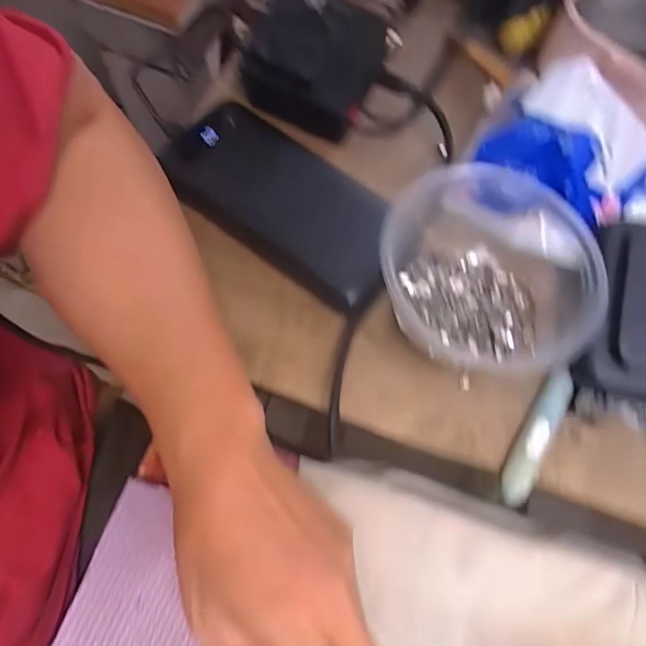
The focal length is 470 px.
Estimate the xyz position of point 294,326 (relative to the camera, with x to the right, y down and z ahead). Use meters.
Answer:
(-0.017, 0.002, 0.279)

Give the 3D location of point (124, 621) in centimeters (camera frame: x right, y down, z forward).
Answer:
(-9.8, 14.8, 23.4)

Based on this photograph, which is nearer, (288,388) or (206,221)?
(288,388)

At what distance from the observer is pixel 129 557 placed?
24.5cm

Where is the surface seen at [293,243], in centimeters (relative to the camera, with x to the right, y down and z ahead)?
(-1.8, -4.8, 28.8)

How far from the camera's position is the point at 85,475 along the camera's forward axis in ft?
1.060

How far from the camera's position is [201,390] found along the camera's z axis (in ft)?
0.729

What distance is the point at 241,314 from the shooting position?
0.898 feet

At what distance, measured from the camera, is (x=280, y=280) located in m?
0.288

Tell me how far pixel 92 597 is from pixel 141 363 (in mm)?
122

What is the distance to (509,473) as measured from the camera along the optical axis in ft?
0.818

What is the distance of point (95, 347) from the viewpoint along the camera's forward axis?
0.236 meters

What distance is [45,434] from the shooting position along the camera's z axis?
306mm

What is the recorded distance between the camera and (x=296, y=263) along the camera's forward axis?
0.943ft

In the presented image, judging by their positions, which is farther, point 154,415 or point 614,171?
point 614,171

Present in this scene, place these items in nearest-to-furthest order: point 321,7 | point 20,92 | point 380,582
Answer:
1. point 20,92
2. point 380,582
3. point 321,7

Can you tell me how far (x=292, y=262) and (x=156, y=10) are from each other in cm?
28.2

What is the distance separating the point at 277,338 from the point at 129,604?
15.5 cm

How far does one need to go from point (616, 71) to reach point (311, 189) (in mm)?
212

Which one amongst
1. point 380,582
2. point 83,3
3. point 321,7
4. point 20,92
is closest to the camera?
point 20,92

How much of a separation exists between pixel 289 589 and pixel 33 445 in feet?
0.699

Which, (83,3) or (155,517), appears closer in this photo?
(155,517)

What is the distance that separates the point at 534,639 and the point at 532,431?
0.345 ft
